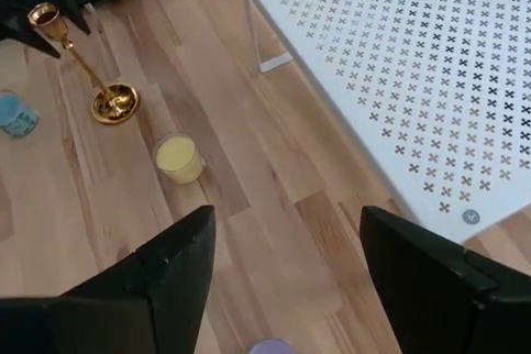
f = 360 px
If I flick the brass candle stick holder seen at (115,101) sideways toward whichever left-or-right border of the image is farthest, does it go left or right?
right
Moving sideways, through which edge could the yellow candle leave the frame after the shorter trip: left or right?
left
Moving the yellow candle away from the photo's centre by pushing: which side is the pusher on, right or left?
right
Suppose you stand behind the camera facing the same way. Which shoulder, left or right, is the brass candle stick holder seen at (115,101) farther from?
right
